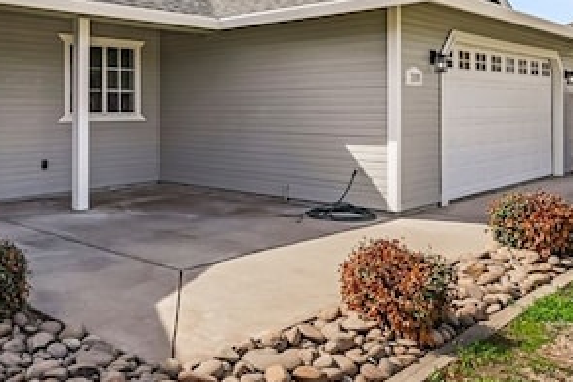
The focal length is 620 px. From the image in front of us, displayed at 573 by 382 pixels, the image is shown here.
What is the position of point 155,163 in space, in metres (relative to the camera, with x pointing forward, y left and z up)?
(11.29, 2.44, 0.51)

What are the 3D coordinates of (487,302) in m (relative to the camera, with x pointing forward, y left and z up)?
(5.16, -1.46, -0.82)

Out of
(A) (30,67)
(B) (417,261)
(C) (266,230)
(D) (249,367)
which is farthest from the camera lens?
(A) (30,67)

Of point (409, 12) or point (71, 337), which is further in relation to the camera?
point (409, 12)

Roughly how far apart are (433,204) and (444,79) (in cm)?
185

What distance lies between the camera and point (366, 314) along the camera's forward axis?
14.4ft

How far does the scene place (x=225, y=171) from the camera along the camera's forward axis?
10575 mm

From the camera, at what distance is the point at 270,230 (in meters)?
7.53

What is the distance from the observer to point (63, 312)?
14.1 feet

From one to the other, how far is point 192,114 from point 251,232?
4.10m

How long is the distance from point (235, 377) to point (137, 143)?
7957 mm

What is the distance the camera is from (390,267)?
439 cm

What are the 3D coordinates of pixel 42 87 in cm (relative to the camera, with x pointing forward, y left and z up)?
(909, 379, 161)

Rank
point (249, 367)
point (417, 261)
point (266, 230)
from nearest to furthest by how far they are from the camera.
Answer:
point (249, 367), point (417, 261), point (266, 230)

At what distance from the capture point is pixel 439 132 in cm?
967

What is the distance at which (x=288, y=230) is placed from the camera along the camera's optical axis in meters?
7.58

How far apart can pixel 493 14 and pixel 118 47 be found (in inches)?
229

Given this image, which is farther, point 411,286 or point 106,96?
point 106,96

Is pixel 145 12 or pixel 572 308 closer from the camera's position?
pixel 572 308

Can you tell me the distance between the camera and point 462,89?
33.8ft

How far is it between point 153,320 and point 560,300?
126 inches

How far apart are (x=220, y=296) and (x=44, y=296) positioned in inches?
53.5

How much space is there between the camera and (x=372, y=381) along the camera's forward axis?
368 cm
